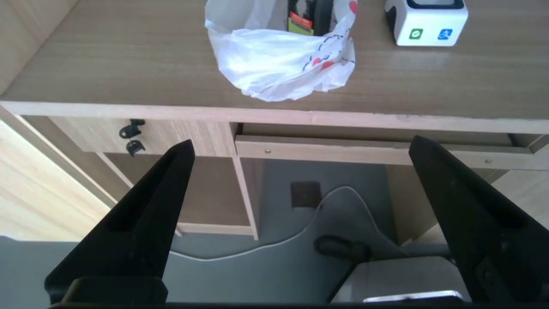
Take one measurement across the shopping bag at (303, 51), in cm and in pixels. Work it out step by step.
Physical size ≈ 19.5 cm
Opposite edges: (214, 51), (354, 51)
Size in the image = 354 - 214 = 140 px
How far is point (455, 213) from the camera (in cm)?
9.7
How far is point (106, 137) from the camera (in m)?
0.488
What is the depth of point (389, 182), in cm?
106.1
